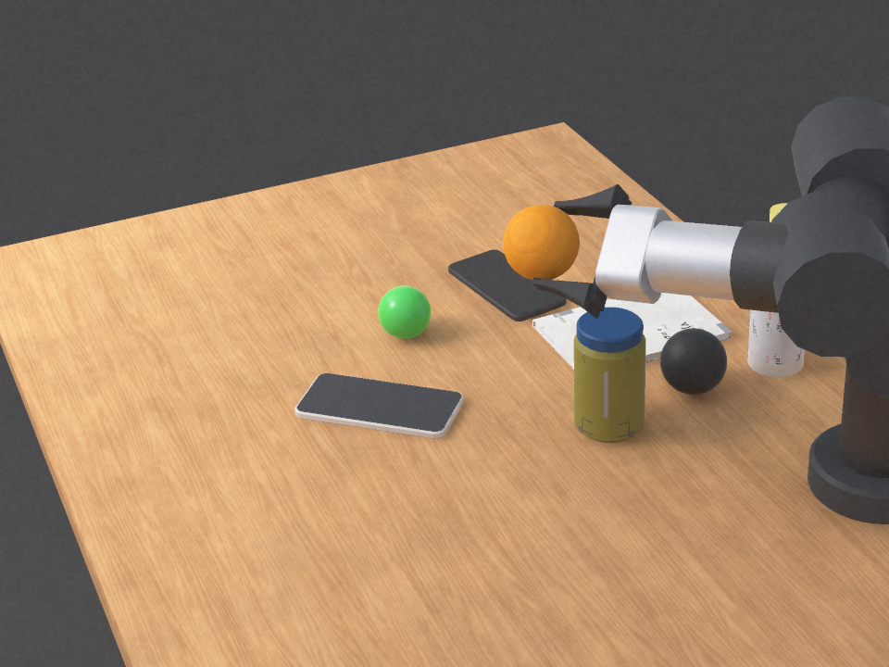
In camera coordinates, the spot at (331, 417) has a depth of 1.7 m.
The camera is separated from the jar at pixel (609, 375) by 1.6 m.
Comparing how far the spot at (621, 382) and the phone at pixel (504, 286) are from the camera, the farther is the phone at pixel (504, 286).
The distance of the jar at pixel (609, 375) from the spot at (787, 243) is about 0.3 m.
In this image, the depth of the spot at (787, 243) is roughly 1.3 m.
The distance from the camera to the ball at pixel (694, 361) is 1.7 m.
